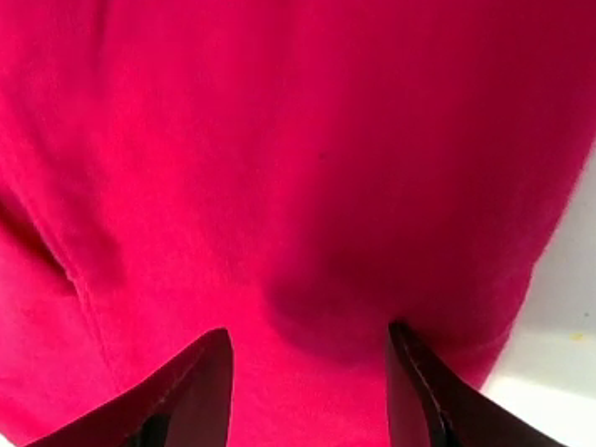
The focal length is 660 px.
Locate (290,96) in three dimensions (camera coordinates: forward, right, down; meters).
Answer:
(0.111, -0.001, -0.021)

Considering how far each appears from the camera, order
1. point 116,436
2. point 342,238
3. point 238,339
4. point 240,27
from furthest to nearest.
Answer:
point 238,339, point 342,238, point 240,27, point 116,436

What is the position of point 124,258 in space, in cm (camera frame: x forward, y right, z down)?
(16.8, -4.3, 0.9)

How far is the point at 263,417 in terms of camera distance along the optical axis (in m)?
0.199

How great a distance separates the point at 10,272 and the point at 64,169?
55 millimetres

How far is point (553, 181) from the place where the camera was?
0.350 feet

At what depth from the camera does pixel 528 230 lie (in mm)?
115

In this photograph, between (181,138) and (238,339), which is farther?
(238,339)

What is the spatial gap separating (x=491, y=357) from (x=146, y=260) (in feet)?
0.282

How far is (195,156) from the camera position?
13.3cm

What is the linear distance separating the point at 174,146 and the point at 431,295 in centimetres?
5.9

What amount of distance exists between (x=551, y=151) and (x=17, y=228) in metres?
0.128

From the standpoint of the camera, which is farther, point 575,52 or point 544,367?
point 544,367

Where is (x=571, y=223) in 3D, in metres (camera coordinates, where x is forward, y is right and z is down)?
(0.117, 0.050, 0.000)

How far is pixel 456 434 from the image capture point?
0.274 feet

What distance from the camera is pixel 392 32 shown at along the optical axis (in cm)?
9.5

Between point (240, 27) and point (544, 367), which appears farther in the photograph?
point (544, 367)

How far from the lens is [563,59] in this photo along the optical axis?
91mm

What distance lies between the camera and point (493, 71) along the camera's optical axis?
0.310 feet

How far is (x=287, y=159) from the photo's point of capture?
122 mm

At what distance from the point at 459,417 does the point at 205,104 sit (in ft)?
0.230

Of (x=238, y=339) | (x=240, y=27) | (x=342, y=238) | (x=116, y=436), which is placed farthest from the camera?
(x=238, y=339)

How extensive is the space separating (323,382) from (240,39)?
98 millimetres
